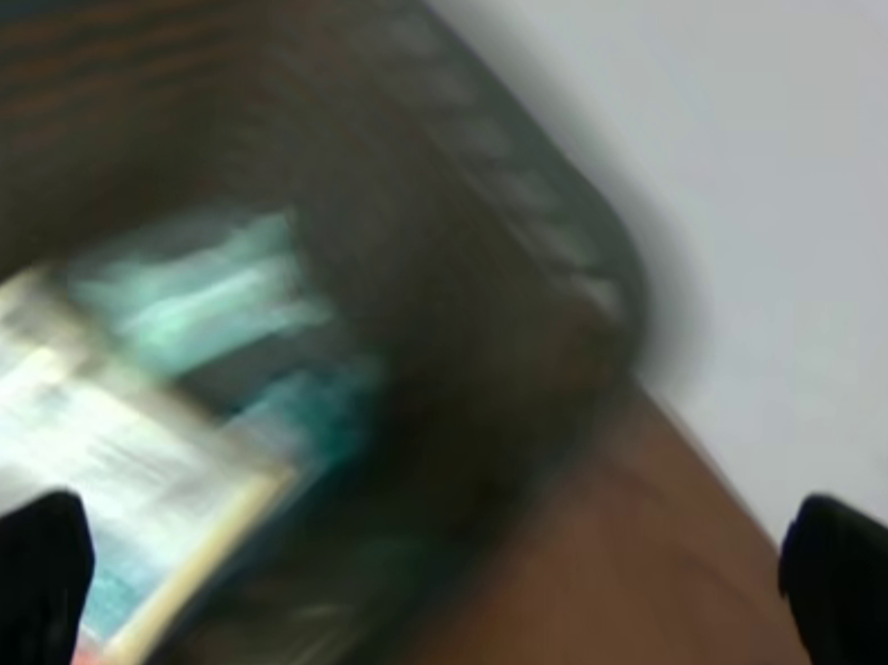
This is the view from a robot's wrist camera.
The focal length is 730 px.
Q1. The basket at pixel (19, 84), left or right of the fingertips, and how much? Tell me briefly.
A1. For the basket: 0.165 meters to the left.

